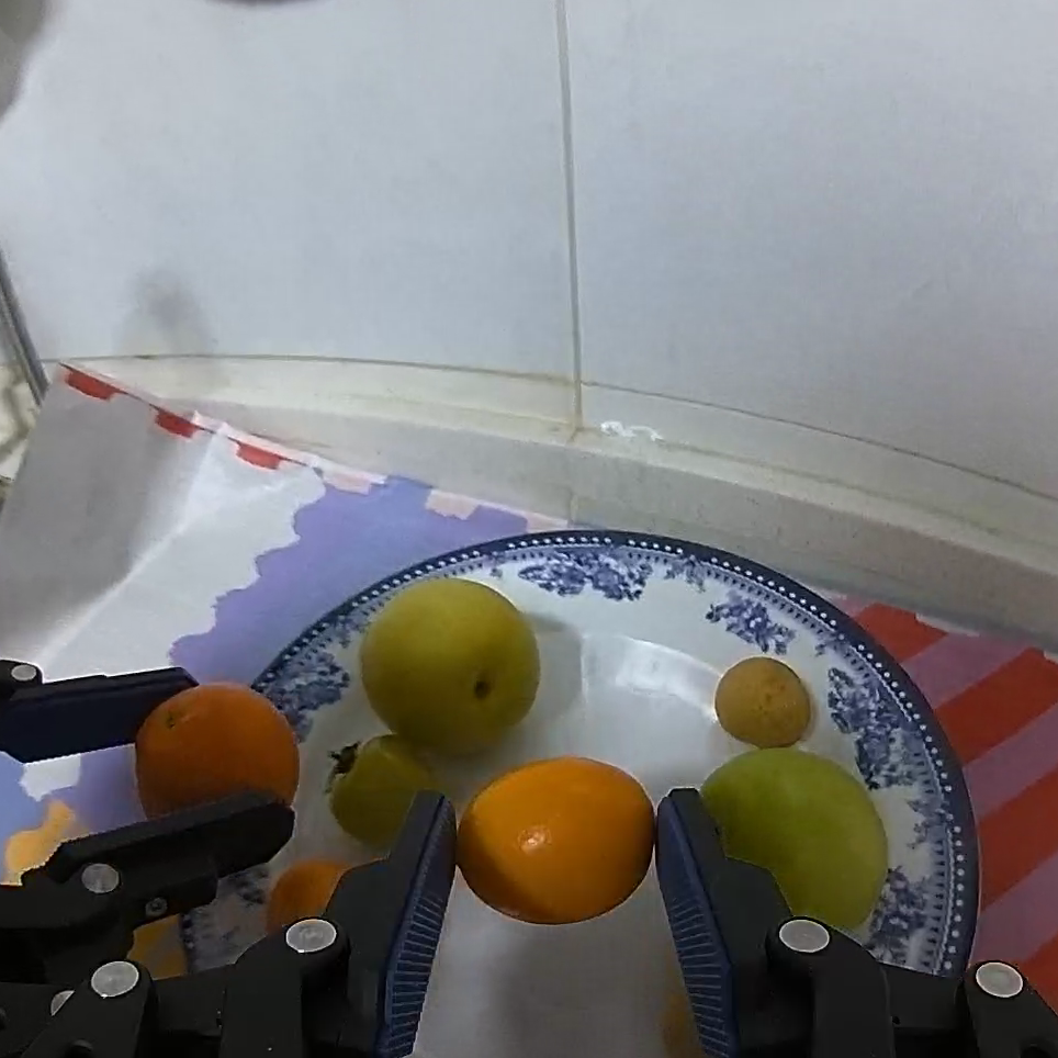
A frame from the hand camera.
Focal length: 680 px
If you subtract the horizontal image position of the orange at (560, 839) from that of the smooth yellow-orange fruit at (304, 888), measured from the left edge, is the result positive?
no
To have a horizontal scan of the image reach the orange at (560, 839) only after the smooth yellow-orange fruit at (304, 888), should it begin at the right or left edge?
left
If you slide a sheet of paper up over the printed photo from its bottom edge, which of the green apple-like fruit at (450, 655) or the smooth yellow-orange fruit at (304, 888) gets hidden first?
the smooth yellow-orange fruit
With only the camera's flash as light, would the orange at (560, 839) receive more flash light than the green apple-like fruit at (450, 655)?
yes
